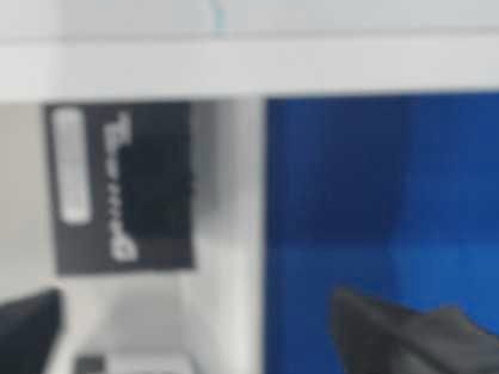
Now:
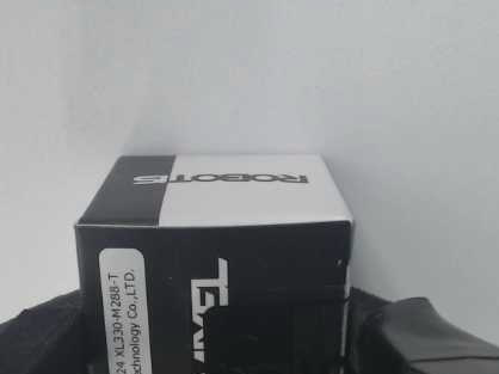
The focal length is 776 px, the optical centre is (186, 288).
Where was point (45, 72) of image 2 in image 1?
out of view
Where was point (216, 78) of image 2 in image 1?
out of view
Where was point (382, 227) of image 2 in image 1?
out of view
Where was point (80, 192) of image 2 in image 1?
out of view
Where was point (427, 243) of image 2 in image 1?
out of view
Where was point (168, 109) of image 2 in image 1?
out of view
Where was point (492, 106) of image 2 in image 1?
out of view
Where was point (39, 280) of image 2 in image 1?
out of view
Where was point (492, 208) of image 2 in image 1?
out of view
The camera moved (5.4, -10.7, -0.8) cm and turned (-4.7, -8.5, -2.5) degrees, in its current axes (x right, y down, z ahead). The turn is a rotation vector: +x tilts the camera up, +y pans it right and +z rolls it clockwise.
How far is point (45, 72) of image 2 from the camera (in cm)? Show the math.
In image 1: out of view, so can't triangulate
Estimated depth ≈ 17.5 cm
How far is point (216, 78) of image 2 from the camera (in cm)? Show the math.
In image 1: out of view, so can't triangulate
Estimated depth ≈ 17.3 cm
